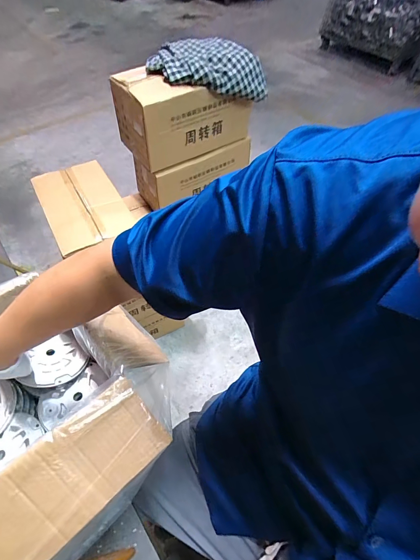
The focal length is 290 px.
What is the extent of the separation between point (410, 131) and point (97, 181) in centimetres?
112.4

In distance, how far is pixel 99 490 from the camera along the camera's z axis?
337 millimetres

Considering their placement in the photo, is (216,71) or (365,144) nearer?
(365,144)

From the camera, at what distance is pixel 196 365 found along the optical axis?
4.263ft

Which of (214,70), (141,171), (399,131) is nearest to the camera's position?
(399,131)

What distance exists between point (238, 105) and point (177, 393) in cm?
111.1

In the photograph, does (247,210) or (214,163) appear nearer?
(247,210)

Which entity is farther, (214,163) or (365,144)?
(214,163)

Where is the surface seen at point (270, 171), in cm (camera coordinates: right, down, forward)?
(3.9, -7.1, 21.7)

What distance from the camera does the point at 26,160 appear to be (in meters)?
2.364

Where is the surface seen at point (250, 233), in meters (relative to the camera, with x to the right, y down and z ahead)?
(0.027, -0.031, 0.223)

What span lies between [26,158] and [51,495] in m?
2.724

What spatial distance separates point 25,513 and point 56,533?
0.047 m

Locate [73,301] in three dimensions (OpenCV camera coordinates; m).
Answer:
(-0.165, 0.028, 0.330)

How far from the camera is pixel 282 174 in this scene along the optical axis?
212 millimetres

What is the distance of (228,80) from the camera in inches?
38.23

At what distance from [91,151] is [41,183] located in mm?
1525

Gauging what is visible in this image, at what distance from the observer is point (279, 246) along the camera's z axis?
0.218 metres

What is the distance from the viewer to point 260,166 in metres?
0.227

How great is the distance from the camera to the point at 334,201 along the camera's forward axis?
0.197m

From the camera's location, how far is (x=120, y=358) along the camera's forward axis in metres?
0.395

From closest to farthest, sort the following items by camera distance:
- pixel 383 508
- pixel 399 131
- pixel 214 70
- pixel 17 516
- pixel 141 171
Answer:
1. pixel 399 131
2. pixel 383 508
3. pixel 17 516
4. pixel 214 70
5. pixel 141 171

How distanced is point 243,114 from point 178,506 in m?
1.173
